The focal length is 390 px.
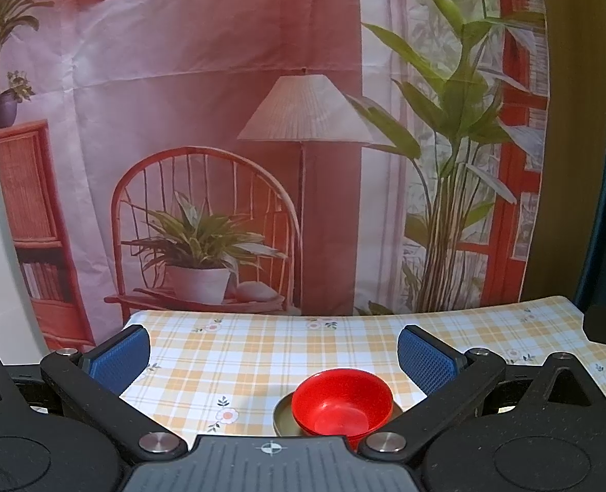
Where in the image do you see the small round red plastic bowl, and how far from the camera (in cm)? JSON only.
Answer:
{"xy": [343, 408], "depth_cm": 46.6}

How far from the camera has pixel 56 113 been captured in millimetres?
668

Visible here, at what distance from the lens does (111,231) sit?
0.775 metres

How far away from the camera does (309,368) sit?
1.947 feet

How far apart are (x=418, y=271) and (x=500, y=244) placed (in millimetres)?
193

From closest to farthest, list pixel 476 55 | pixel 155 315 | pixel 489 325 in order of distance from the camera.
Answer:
1. pixel 476 55
2. pixel 489 325
3. pixel 155 315

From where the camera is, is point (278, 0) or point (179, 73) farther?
point (179, 73)

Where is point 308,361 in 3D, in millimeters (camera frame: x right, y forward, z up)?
(11, 607, -188)

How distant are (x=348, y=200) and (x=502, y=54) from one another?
0.428 metres

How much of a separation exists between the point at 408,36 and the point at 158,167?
1.774ft

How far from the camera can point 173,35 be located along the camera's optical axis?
614 mm

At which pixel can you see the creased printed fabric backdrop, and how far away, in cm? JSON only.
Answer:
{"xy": [229, 70], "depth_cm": 64.0}

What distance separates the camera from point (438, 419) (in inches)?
2.75

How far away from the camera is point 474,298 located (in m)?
0.790

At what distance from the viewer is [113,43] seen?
2.024ft

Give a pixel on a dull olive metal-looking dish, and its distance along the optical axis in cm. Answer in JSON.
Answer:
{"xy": [283, 416], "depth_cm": 45.7}

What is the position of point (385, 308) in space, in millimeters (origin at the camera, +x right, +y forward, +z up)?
(180, 823, -136)

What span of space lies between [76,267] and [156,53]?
533mm

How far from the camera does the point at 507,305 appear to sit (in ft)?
2.420

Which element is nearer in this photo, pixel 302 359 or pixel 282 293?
pixel 302 359
